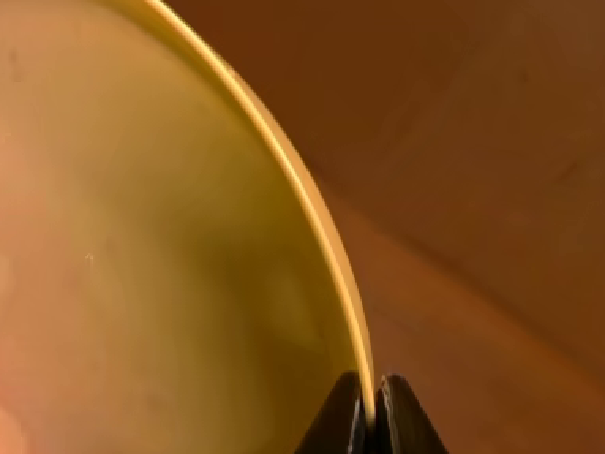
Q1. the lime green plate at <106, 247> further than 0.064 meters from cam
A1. yes

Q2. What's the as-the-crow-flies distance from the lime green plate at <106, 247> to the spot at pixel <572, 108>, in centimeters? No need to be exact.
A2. Roughly 40 centimeters.

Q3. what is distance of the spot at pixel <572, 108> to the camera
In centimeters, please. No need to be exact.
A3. It's about 41 centimeters away.

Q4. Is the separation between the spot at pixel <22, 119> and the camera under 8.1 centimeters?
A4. no

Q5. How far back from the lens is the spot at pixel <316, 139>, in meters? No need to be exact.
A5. About 0.55 meters.

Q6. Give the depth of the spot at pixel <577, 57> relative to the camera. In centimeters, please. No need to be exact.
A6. It's roughly 39 centimeters from the lens.

